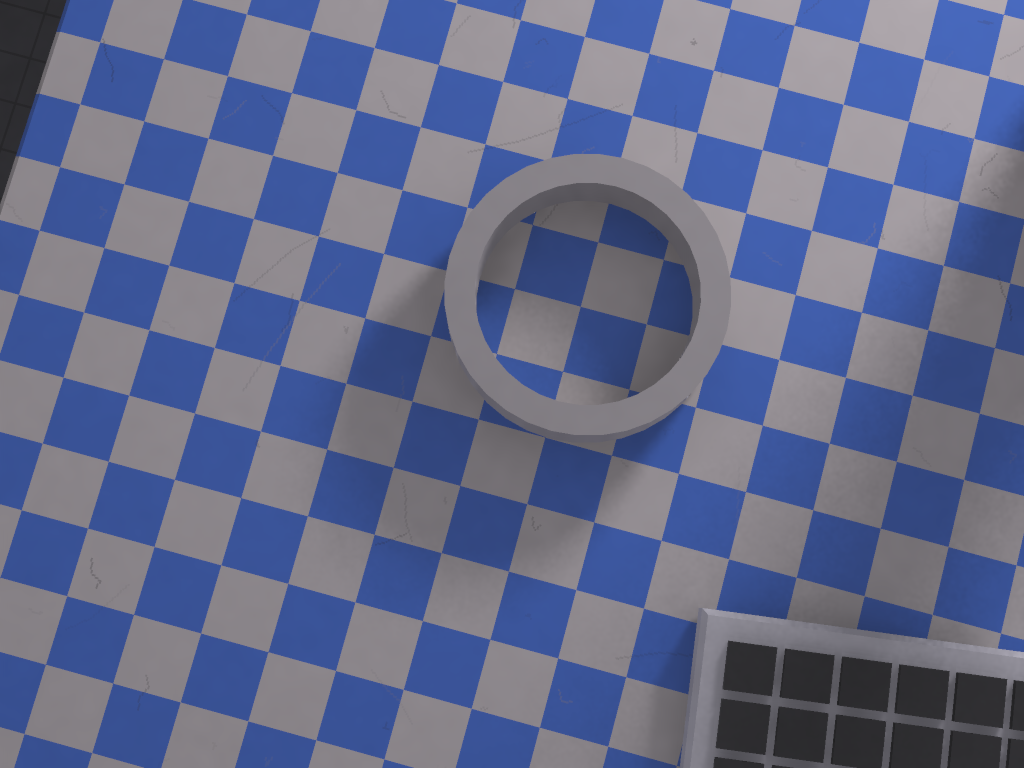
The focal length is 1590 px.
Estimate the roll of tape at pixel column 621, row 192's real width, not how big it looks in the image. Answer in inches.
3.8 inches
